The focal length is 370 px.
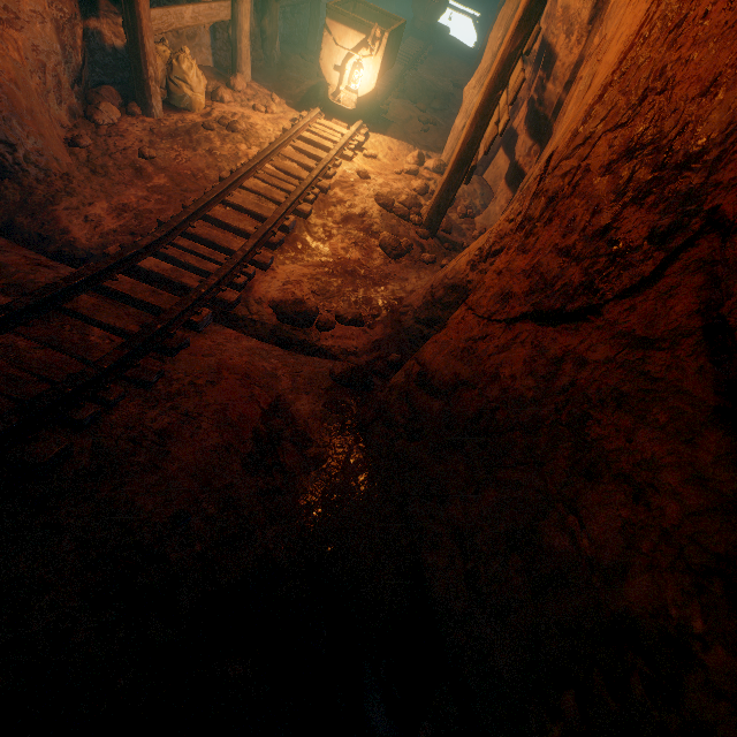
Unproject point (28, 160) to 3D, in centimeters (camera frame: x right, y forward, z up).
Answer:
(-333, 361, 203)

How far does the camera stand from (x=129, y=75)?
199 inches

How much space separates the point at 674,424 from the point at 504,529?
0.77 m

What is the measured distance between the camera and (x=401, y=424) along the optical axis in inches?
88.4

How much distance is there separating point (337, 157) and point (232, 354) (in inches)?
172

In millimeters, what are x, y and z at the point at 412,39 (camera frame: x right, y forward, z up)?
(1486, 12352, 11020)

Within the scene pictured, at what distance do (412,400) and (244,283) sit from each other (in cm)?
223

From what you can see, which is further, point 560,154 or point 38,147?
point 38,147

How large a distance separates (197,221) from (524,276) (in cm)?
357

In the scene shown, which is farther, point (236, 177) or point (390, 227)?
point (390, 227)

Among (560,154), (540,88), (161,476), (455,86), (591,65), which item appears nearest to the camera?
(161,476)

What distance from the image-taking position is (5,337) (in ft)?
7.30

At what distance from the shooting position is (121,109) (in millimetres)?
4996

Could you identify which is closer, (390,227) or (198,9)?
(390,227)

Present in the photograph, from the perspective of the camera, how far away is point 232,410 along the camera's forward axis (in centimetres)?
240

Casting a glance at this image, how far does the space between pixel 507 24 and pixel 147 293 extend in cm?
626

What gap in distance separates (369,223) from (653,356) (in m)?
4.29

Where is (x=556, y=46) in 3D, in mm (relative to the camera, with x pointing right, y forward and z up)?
(2152, 4211, 3678)

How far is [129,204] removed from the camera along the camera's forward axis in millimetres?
3906

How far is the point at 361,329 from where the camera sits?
3.64m

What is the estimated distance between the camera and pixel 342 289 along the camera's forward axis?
4086 millimetres

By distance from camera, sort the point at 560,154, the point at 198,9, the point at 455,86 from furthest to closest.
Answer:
the point at 455,86, the point at 198,9, the point at 560,154

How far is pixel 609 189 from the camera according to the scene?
157 cm
